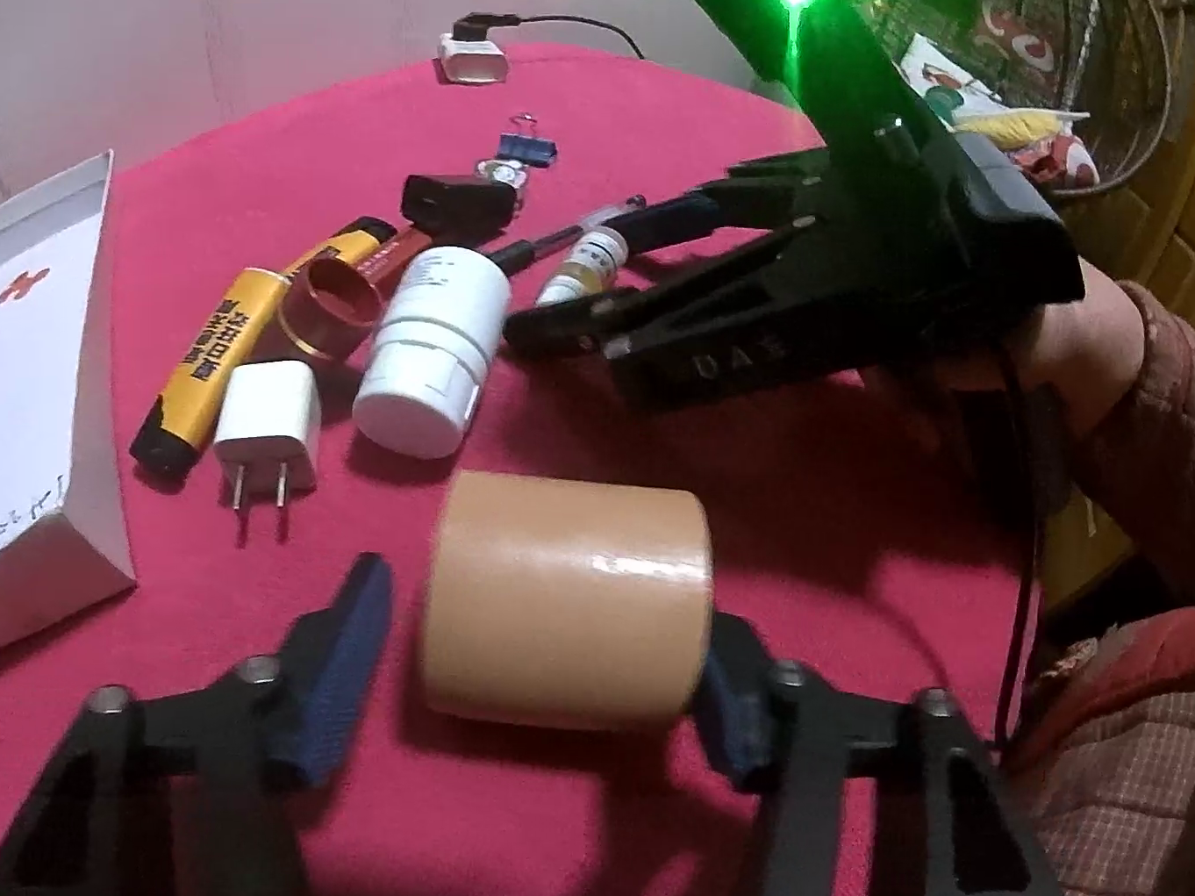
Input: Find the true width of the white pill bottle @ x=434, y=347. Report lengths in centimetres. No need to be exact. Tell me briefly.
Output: The white pill bottle @ x=434, y=347 is approximately 3 cm in width.
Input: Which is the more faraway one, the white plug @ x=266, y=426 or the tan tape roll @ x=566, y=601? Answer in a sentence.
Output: Of the two, the white plug @ x=266, y=426 and the tan tape roll @ x=566, y=601, the farther is the white plug.
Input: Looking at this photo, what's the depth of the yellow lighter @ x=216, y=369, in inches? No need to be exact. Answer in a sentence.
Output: From the viewpoint of this photo, the yellow lighter @ x=216, y=369 is 6 in away.
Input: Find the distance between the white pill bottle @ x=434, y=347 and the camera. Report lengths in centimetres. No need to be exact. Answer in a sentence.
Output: The white pill bottle @ x=434, y=347 appears at a camera distance of 14 cm.
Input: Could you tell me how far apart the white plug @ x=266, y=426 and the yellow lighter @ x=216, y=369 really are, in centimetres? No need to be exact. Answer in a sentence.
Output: The segment joining the white plug @ x=266, y=426 and the yellow lighter @ x=216, y=369 has a length of 4 cm.
